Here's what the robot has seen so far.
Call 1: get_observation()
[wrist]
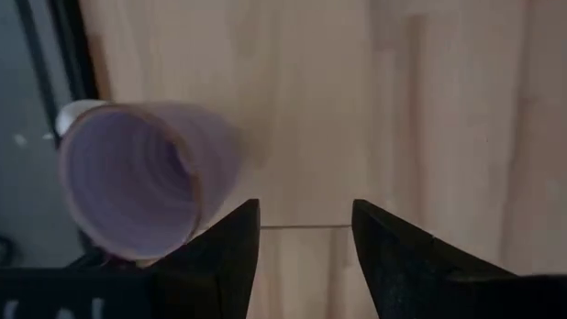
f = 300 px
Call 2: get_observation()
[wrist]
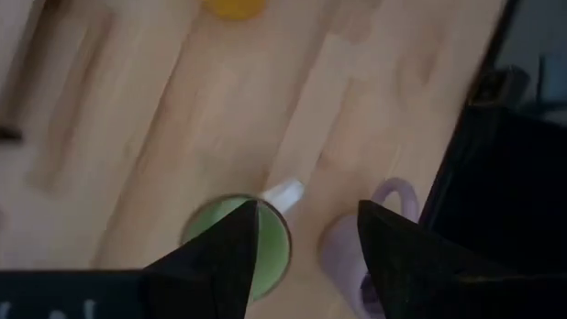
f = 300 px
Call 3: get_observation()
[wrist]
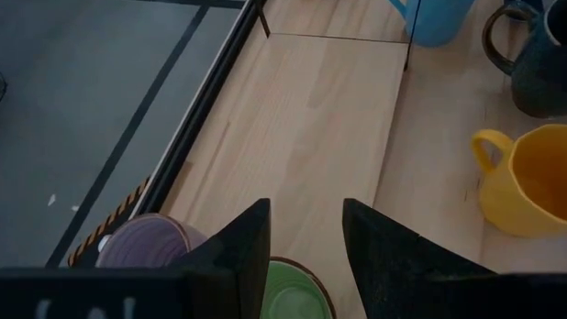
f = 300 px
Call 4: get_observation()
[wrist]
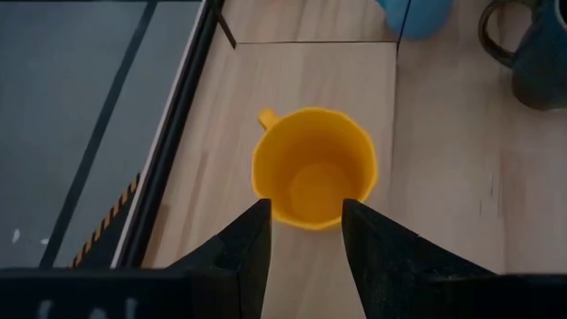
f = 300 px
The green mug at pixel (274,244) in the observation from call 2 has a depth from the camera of 23.5 cm.
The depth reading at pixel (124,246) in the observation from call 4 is 34.7 cm.
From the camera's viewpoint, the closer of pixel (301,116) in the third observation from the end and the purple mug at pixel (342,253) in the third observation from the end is the purple mug at pixel (342,253) in the third observation from the end.
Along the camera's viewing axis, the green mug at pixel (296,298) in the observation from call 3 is 27.1 cm out.
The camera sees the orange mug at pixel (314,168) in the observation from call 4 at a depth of 28.8 cm.
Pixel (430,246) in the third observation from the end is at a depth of 6.9 cm.
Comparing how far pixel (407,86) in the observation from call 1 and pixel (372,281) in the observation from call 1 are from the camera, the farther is pixel (407,86) in the observation from call 1.
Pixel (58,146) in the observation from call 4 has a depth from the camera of 145.9 cm.
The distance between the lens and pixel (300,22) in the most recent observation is 42.0 cm.
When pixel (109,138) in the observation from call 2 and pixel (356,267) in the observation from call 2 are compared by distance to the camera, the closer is pixel (356,267) in the observation from call 2.
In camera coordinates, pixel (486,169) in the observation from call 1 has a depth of 24.6 cm.
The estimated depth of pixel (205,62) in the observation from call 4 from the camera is 42.6 cm.
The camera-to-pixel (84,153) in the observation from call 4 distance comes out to 142.1 cm.
